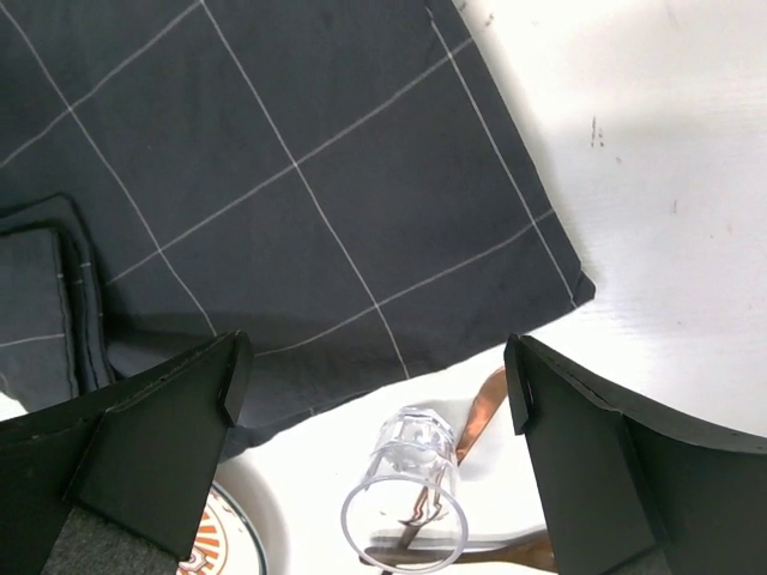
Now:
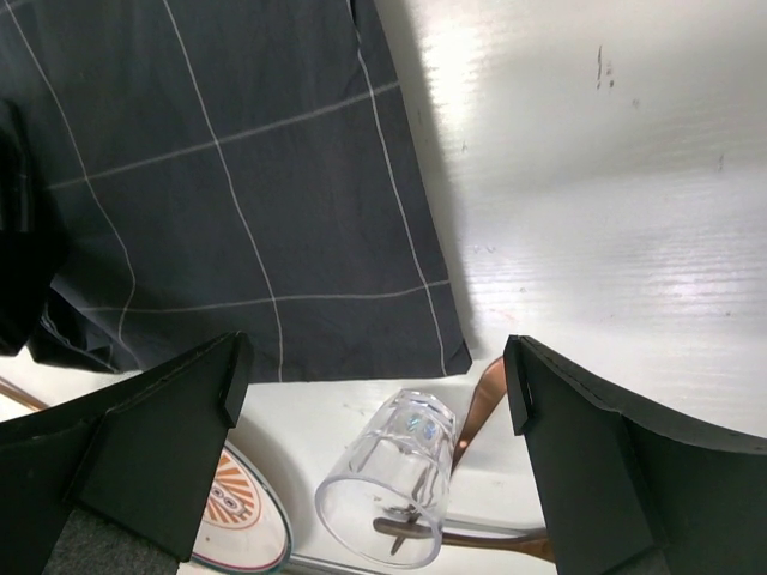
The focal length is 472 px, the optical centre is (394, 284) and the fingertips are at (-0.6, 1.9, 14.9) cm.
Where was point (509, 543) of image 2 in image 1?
[499, 553]
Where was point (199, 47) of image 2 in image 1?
[267, 81]
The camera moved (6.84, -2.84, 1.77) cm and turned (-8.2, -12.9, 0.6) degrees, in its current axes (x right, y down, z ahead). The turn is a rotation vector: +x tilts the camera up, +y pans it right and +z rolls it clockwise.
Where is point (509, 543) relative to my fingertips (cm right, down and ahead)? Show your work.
Same point in image 1: (499, 553)
Lens distortion: small
Without the rotation = (499, 553) rotated by (8.2, 12.9, -0.6) degrees = (609, 485)
Disparity in x = 609 - 509 = 100 px
Pixels from centre = 609 - 394 = 215 px
Depth = (focal length * move right - pixels from centre * move ahead) / disparity = (472 * 6.84 - 215 * 1.77) / 100 = (3228.48 - 380.55) / 100 = 2847.93 / 100 = 28.5 cm
Right of the camera ~ 7.1 cm
Down from the camera ~ 15.8 cm
Offset = (right, down, depth) - fingertips = (7.1, 15.8, 28.5) - (-0.6, 1.9, 14.9) = (7.7, 13.9, 13.6) cm
Between the fingers? no
